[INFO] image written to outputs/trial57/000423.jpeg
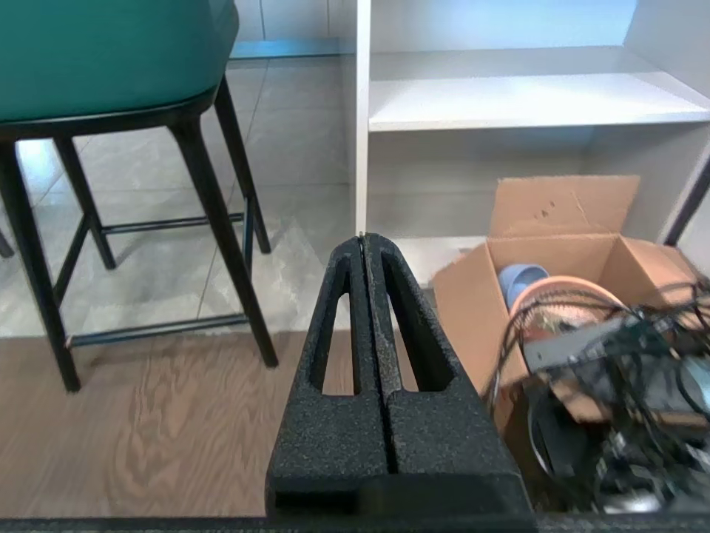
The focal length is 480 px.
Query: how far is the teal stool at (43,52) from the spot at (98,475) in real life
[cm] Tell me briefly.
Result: Around 66.9 cm.
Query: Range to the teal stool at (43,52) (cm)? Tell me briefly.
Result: Close to 49.9 cm.
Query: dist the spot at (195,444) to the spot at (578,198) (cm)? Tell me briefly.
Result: My estimate is 80.8 cm.
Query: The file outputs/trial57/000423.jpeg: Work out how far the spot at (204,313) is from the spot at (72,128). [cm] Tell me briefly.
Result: It's about 56.0 cm.
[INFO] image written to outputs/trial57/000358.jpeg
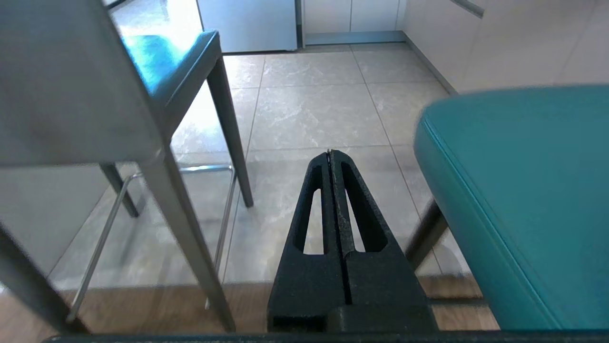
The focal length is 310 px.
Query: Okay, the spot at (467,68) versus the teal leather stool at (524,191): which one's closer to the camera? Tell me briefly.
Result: Closer: the teal leather stool at (524,191)
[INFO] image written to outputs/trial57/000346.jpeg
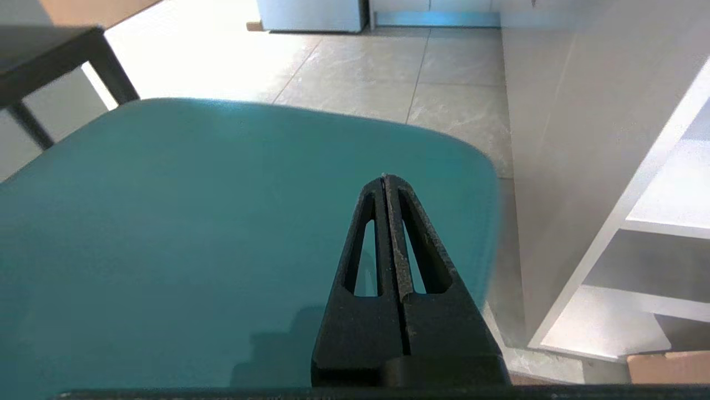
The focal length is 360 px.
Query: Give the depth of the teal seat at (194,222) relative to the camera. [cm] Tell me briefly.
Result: Somewhere near 25.1 cm.
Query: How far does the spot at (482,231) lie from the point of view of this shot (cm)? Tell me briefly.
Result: Approximately 23.8 cm.
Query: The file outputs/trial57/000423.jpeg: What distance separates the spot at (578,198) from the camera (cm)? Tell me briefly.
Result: It's about 85.6 cm away.
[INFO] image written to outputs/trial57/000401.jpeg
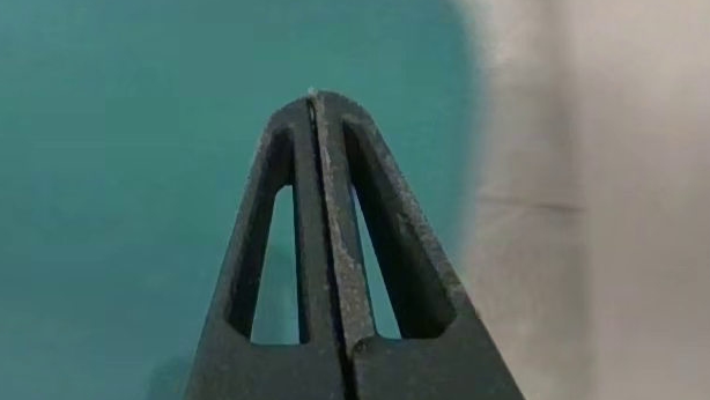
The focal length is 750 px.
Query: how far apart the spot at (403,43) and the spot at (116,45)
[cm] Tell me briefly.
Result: That's roughly 11.5 cm.
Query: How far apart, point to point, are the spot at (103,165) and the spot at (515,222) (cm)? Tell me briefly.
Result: approx 88.0 cm
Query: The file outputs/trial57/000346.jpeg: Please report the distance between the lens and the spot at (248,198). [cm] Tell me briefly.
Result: It's 26.5 cm away.
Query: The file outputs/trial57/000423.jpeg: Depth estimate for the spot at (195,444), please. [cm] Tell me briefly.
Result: It's about 82.6 cm away.
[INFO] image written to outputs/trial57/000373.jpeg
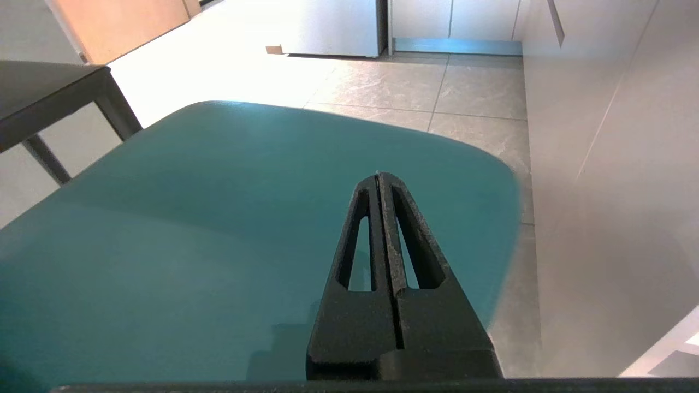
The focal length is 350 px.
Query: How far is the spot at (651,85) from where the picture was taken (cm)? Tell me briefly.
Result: About 40.0 cm from the camera.
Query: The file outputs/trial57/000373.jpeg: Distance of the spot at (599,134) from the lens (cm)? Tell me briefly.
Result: Close to 54.7 cm.
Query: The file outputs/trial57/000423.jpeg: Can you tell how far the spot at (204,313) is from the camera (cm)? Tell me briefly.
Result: 106.3 cm from the camera.
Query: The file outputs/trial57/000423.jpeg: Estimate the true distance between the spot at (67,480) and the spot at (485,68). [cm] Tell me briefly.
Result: About 106.0 cm apart.
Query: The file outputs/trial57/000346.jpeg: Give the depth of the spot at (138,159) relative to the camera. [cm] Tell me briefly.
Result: 31.2 cm or so.
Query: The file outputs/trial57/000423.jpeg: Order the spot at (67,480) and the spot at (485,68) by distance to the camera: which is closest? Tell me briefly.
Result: Should be the spot at (67,480).
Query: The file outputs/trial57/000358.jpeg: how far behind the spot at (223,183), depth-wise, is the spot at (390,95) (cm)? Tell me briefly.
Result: Just about 49.6 cm.
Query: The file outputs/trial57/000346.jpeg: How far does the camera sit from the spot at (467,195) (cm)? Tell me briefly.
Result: That's 25.9 cm.
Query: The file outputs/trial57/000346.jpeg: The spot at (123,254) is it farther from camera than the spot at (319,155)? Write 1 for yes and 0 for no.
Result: 0
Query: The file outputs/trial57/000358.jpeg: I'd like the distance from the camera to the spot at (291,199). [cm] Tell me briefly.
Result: Close to 108.7 cm.
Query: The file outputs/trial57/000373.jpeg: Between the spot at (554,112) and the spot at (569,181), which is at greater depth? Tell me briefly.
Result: My answer is the spot at (554,112).
